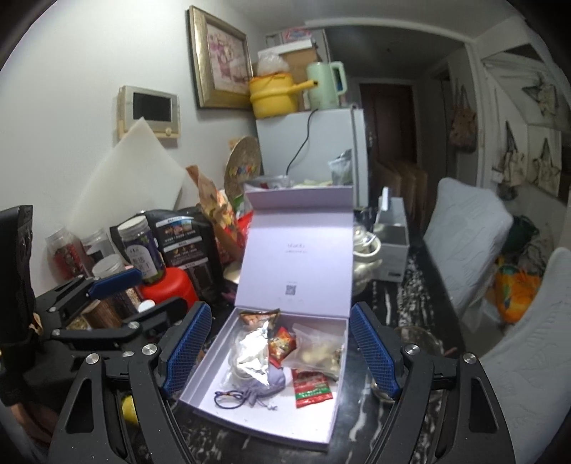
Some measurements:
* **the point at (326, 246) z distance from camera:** 415 millimetres.
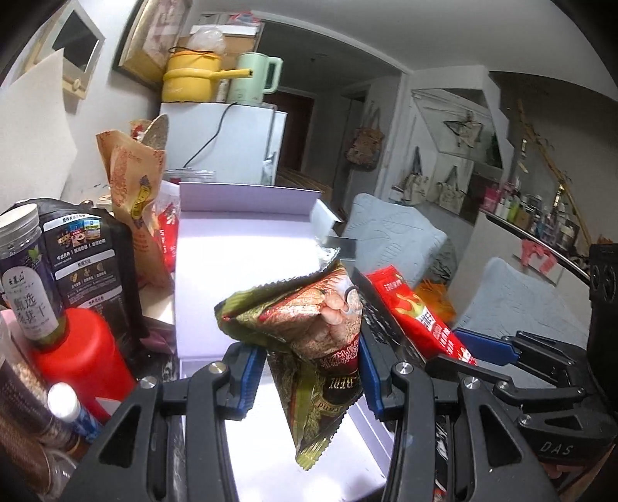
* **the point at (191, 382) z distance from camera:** 66 millimetres.
